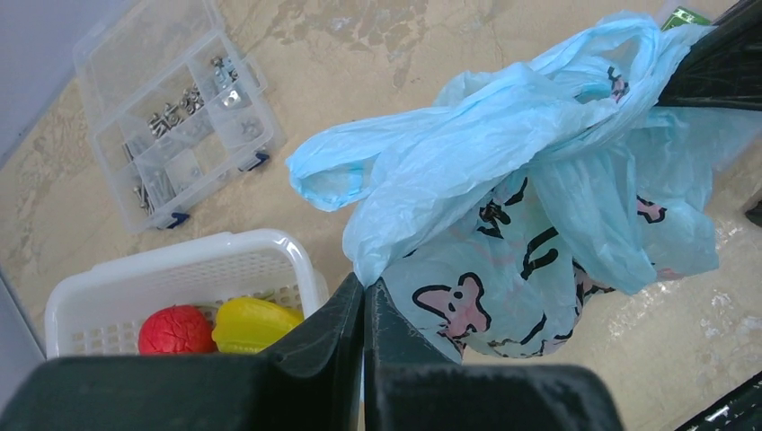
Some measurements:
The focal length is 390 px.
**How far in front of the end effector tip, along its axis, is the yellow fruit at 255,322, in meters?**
0.078 meters.

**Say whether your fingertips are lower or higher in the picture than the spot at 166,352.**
Higher.

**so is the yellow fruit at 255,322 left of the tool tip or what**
Yep.

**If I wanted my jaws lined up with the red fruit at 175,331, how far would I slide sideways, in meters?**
0.188 meters to the left.

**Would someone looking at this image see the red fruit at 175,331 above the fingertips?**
Nope.

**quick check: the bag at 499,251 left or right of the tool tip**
Right.

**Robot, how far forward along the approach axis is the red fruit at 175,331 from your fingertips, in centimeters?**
7.8 centimeters.

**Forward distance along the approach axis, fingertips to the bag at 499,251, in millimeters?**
21 millimeters.

